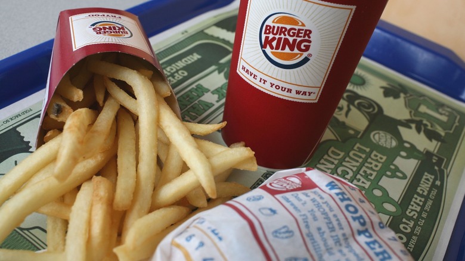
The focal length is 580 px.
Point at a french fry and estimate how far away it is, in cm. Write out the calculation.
Position in the image: (143, 131)
Endpoints: (129, 69), (147, 212)
Span in the image = sqrt((147 - 129)^2 + (212 - 69)^2) = 144 px
Physical span: about 8.9 cm
Depth = focal length * physical span / span in the image = 580 * 8.9 / 144 = 35.8 cm
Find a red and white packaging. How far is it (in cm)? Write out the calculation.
Position in the image: (95, 41)
Endpoints: (53, 49), (147, 37)
Span in the image = sqrt((147 - 53)^2 + (49 - 37)^2) = 95 px
Physical span: about 6.5 cm
Depth = focal length * physical span / span in the image = 580 * 6.5 / 95 = 39.7 cm
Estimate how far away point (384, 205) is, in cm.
43.8
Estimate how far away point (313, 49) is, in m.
0.37
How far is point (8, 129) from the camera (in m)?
0.43
